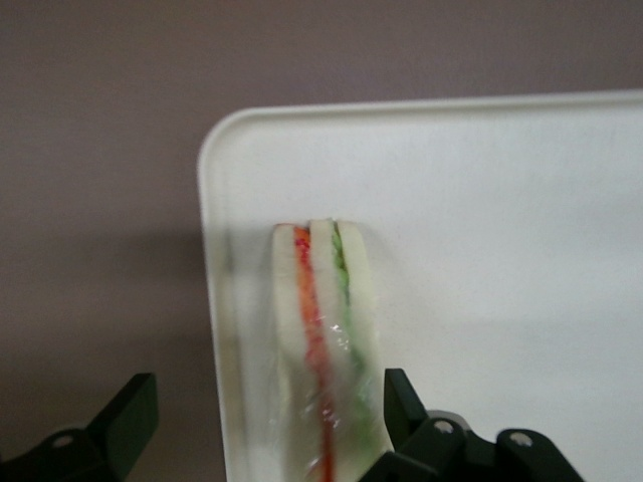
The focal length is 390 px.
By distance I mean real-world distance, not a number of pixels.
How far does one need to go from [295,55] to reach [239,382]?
197mm

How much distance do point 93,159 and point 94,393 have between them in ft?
0.481

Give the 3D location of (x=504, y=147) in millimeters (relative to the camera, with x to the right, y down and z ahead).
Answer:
(103, -57, 222)

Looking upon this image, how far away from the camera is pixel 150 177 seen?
0.229m

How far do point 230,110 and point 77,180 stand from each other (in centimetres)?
10.0

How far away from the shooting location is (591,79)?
0.218 m

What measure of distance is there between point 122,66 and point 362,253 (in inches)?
6.81

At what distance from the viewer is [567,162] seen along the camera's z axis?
22.3 cm

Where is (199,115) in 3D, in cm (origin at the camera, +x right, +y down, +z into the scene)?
(-7.2, -7.5, 22.4)

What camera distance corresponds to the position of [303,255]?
203 millimetres

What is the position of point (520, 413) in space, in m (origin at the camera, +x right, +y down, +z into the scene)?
(0.123, 0.104, 0.242)

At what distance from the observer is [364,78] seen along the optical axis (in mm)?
220

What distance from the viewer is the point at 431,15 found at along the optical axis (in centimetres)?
21.5

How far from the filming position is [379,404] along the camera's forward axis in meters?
0.170

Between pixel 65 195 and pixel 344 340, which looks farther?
pixel 65 195

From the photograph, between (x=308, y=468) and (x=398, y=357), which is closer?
(x=308, y=468)

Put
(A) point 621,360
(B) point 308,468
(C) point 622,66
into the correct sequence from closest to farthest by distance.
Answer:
(B) point 308,468 → (C) point 622,66 → (A) point 621,360

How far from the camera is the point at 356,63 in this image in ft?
0.718

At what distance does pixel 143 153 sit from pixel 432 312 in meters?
0.196

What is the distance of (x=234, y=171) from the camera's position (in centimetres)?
22.6

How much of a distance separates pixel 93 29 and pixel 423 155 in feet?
0.656

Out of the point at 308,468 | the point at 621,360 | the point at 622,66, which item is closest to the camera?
the point at 308,468
